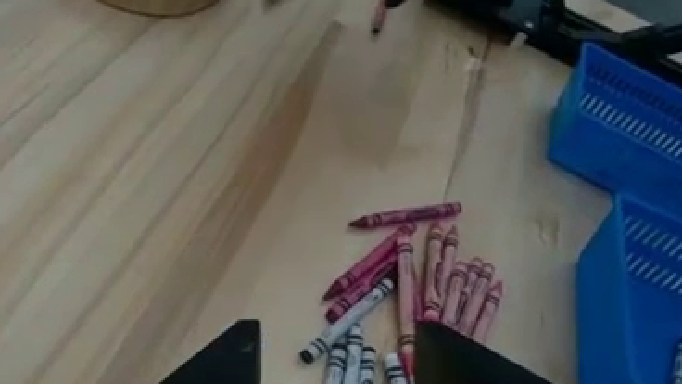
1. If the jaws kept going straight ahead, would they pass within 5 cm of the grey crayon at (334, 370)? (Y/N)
N.
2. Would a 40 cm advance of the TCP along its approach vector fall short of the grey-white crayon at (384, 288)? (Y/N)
N.
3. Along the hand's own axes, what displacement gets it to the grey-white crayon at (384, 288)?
Right 4.8 cm, then down 9.3 cm, then forward 23.9 cm.
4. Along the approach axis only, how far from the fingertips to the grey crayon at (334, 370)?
18.7 cm.
